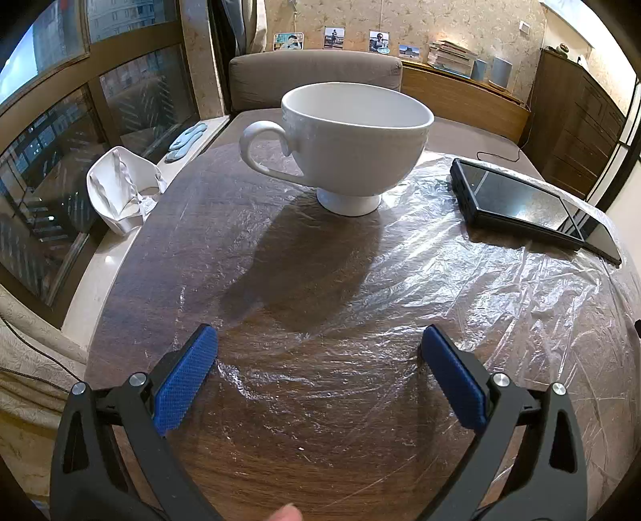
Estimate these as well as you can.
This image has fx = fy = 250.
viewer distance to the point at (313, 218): 154 mm.
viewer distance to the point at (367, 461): 77 mm.
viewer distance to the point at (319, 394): 95 mm.
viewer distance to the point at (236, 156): 202 mm.
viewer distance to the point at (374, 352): 106 mm.
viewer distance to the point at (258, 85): 1064 mm.
